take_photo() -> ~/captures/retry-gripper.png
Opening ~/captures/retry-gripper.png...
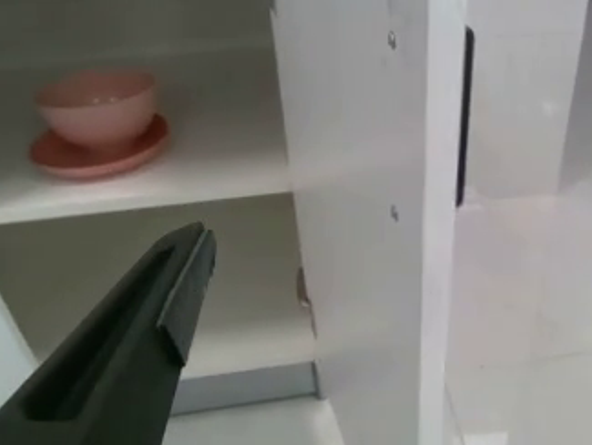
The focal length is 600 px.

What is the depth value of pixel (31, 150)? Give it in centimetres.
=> 79.8 centimeters
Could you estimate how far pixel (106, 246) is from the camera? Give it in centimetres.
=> 105.3 centimeters
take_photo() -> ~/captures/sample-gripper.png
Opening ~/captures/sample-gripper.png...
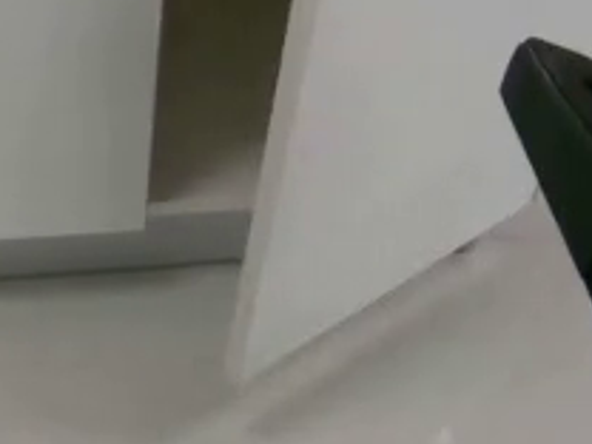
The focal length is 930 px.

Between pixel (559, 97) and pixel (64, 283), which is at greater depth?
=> pixel (64, 283)
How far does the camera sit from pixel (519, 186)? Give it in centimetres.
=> 95.9 centimeters
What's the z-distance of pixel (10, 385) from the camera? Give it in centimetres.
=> 84.4 centimeters
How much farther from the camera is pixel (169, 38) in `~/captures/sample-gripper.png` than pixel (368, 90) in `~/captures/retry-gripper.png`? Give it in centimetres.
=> 68.4 centimeters
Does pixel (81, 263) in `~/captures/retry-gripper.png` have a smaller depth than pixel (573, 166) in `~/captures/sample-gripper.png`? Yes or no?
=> no
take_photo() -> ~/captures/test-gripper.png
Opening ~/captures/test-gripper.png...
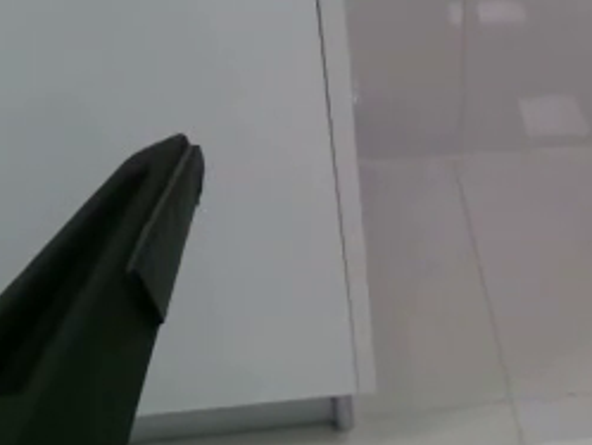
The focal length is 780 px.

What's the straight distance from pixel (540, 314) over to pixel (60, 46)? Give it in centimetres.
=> 64.3 centimeters
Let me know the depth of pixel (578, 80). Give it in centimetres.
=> 116.1 centimeters
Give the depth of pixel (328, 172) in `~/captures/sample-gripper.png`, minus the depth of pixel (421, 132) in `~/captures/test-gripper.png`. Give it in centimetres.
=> -55.9 centimeters
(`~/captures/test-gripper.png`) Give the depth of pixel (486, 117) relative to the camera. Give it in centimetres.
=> 121.3 centimeters
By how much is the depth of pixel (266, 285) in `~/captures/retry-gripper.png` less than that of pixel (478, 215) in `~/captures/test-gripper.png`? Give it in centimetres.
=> 15.0 centimeters
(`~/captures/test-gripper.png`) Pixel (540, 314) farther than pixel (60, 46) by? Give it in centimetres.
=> 37.4 centimeters
